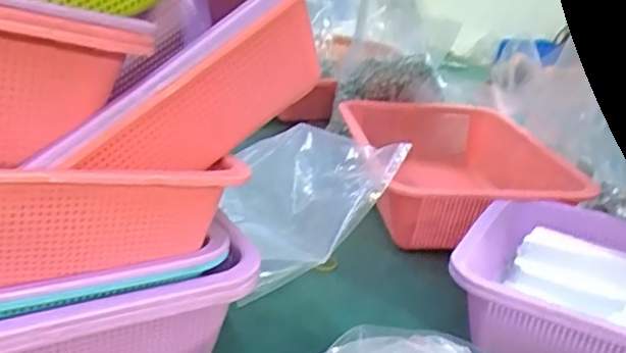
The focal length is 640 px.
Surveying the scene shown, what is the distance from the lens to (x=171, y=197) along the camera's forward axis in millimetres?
357

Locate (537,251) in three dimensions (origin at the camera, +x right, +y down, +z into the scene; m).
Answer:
(0.213, 0.071, 0.604)

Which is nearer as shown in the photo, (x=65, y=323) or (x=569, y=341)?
(x=65, y=323)

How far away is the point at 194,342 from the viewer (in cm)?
41.3

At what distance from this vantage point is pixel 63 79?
33.8cm

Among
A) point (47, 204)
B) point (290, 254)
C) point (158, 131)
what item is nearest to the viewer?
point (47, 204)

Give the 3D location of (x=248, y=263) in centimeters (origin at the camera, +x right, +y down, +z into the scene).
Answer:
(-4.1, 5.6, 40.8)

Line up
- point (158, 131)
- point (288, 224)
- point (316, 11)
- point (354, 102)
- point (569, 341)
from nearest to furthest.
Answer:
point (158, 131)
point (569, 341)
point (288, 224)
point (354, 102)
point (316, 11)

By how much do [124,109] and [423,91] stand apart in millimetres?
623

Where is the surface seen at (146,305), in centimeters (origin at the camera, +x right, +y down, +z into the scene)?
(-9.5, 7.4, 36.5)

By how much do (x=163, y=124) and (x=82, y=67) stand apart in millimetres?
57

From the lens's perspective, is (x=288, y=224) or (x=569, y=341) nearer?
(x=569, y=341)

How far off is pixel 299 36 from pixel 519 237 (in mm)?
304

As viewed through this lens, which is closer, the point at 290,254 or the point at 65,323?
the point at 65,323

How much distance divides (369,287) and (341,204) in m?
0.084

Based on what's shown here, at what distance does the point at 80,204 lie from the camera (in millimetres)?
338

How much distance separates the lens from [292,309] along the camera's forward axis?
538 millimetres

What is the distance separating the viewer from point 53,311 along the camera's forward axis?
344 mm

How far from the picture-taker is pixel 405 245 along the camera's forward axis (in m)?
0.640

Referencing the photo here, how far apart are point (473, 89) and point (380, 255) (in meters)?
0.535

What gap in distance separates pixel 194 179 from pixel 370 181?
26.7 cm

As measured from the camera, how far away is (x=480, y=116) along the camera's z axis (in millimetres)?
860

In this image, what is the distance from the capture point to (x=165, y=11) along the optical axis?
53.1cm
